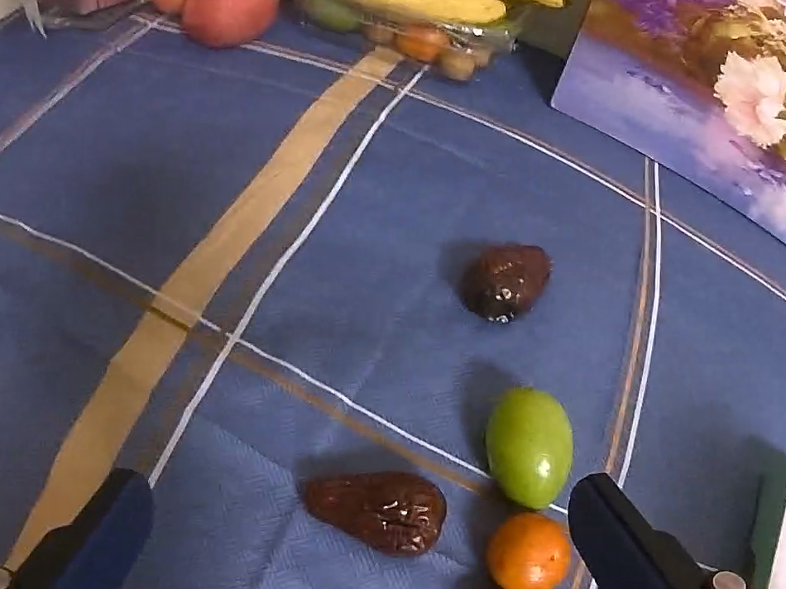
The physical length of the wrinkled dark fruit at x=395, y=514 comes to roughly 5.1 cm.
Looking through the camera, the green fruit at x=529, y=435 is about 19.0 cm away.
